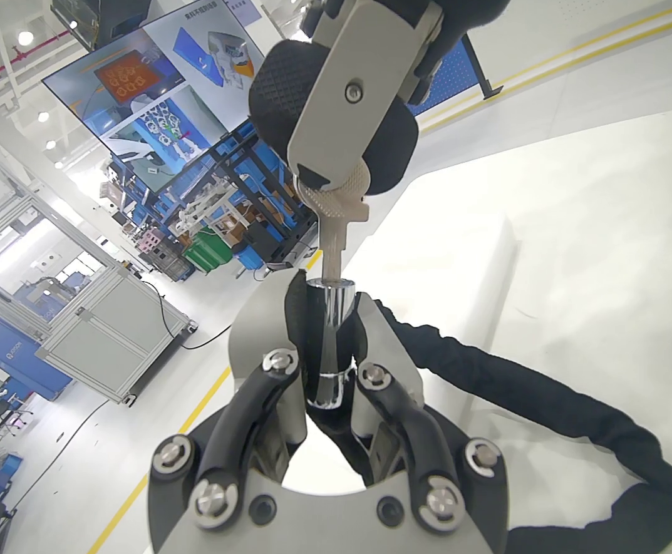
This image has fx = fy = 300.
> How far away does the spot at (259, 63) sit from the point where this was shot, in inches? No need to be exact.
about 92in
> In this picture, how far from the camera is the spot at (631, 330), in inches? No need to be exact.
about 9in
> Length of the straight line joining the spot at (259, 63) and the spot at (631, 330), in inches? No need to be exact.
about 111in
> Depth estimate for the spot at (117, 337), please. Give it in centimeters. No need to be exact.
about 245cm
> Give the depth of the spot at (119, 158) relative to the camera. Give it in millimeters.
about 1748mm
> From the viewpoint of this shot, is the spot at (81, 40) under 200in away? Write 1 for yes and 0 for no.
1
